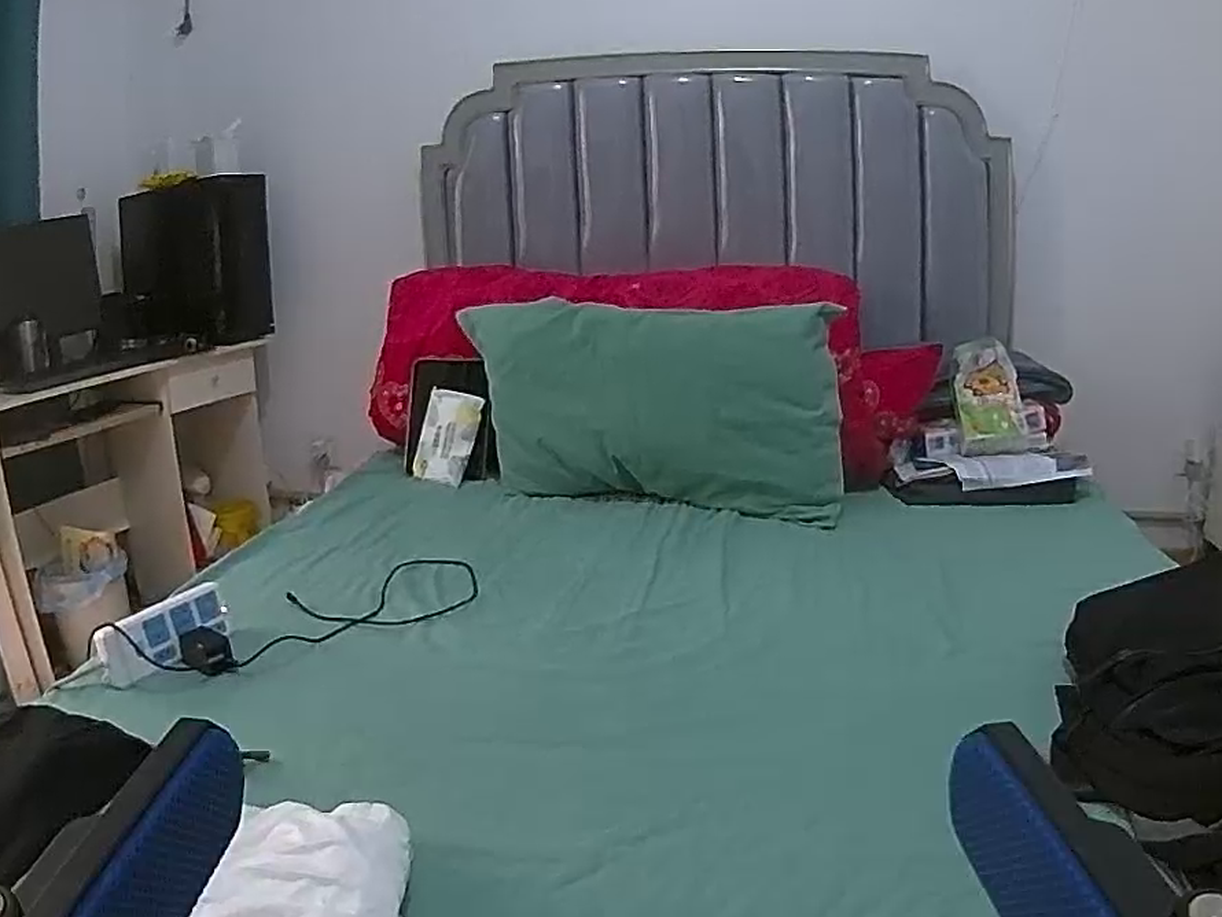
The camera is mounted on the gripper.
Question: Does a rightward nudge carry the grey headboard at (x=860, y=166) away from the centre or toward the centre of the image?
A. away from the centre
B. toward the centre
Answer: A

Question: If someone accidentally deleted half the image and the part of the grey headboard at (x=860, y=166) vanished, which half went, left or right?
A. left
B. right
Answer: B

